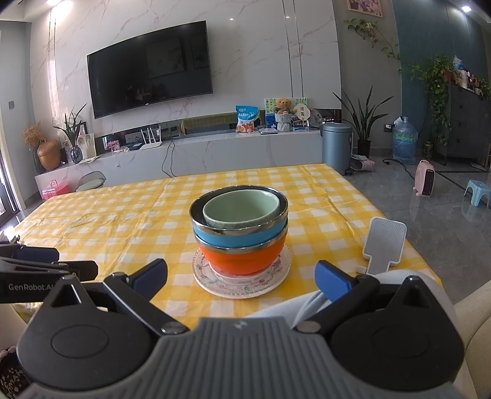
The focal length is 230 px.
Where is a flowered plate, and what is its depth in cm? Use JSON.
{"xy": [215, 283], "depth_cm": 30.4}
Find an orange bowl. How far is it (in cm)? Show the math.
Location: (234, 263)
Edge pixels: (207, 259), (279, 253)
Size in pixels = sqrt((279 - 207)^2 + (259 - 253)^2) = 72 px
Physical size: about 9.2 cm
Distance = focal length * physical size / size in pixels = 230 * 9.2 / 72 = 29.4 cm
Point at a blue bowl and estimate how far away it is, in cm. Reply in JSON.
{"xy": [226, 241], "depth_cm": 25.6}
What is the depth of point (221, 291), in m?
0.292
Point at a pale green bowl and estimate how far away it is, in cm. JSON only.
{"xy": [239, 208], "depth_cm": 32.6}
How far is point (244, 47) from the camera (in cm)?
165.6
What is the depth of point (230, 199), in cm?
32.7
